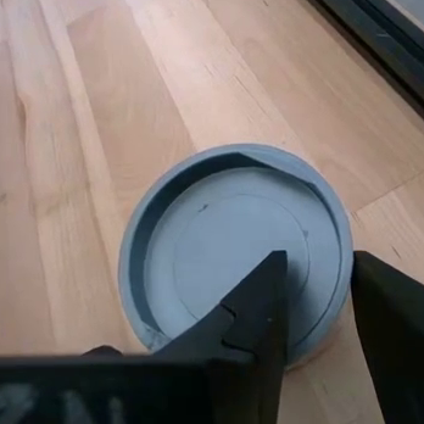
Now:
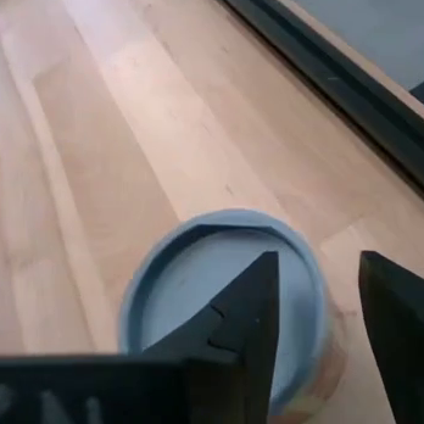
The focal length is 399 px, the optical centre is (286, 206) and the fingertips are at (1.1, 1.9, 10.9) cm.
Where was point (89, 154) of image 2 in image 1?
[119, 103]
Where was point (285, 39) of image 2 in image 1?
out of view
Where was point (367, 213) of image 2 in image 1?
[410, 180]
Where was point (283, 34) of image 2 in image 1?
out of view
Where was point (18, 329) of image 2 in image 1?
[42, 275]
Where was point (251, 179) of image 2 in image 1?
[287, 137]
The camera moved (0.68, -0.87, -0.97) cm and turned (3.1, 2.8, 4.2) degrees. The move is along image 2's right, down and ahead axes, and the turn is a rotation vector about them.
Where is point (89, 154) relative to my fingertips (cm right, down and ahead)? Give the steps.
In image 1: (119, 103)
Lens distortion: small
Corrected for the turn = (119, 103) rotated by (-3.1, -2.8, -4.2) degrees = (91, 137)
Shift in y = 137 − 154 = -17 px
Pixels from centre = 137 − 206 = -69 px
Depth = (focal length × move down − pixels from centre × move ahead) ÷ shift = (399 × (-0.87) − (-69) × (-0.97)) ÷ (-17) = (-347.13 − 66.93) ÷ (-17) = -414.06 ÷ (-17) = 24.4 cm
Right of the camera = (x − centre x) × depth ÷ focal length = (89 − 286) × 24.4 ÷ 399 = -12.0 cm
Down from the camera = (y − centre y) × depth ÷ focal length = (154 − 206) × 24.4 ÷ 399 = -3.2 cm
From the fingertips = (right, down, depth) − fingertips = (-12.0, -3.2, 24.4) − (1.1, 1.9, 10.9) = (-13.1, -5.1, 13.5) cm
If I closed now, would that point be between the fingertips? no
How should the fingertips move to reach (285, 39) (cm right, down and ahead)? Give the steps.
In image 1: out of view, so can't triangulate
Estimated depth ≈ 23.2 cm
Right of the camera = (x − centre x) × depth ÷ focal length = (285 − 286) × 23.2 ÷ 399 = -0.1 cm
Down from the camera = (y − centre y) × depth ÷ focal length = (39 − 206) × 23.2 ÷ 399 = -9.7 cm
From the fingertips = (right, down, depth) − fingertips = (-0.1, -9.7, 23.2) − (1.1, 1.9, 10.9) = (-1.2, -11.6, 12.3) cm
If I closed now, would that point be between the fingertips? no
